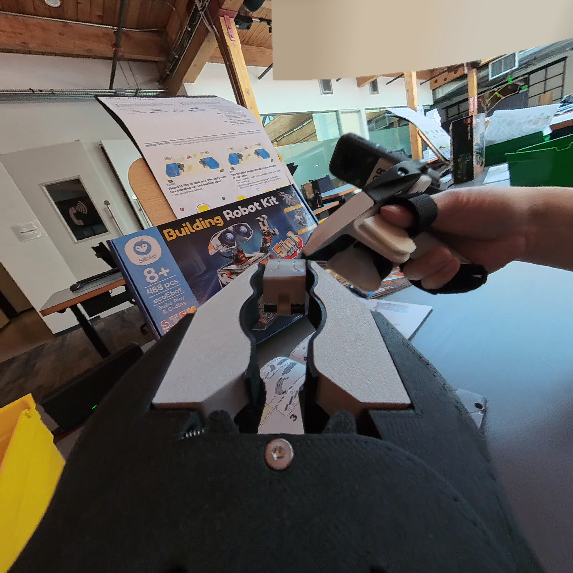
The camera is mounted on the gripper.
[request] whats closer to the camera point (470, 167) or point (567, 389)
[reply] point (567, 389)
[request] whats closer to the camera point (265, 221) or point (24, 134)
[reply] point (265, 221)
[request] whats closer to the camera point (78, 142) or point (343, 550)
[reply] point (343, 550)
